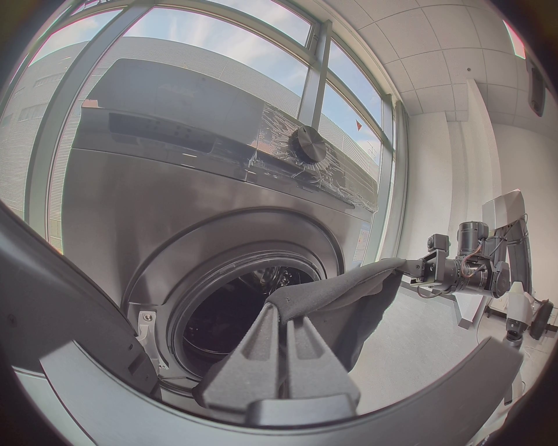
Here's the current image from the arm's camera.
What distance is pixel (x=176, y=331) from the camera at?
157 millimetres
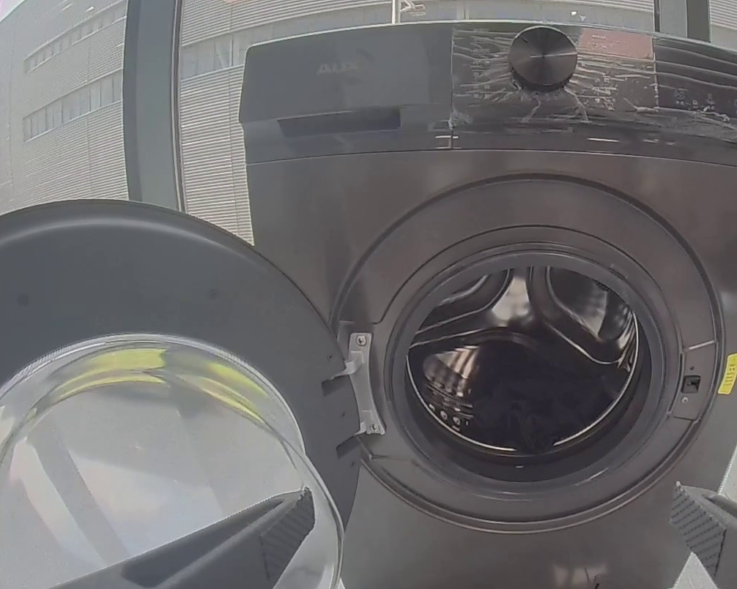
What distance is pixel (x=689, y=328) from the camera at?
311 millimetres
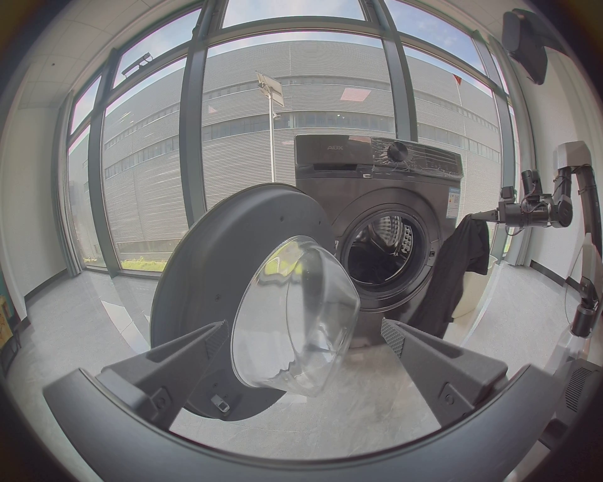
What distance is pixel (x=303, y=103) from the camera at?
884 millimetres
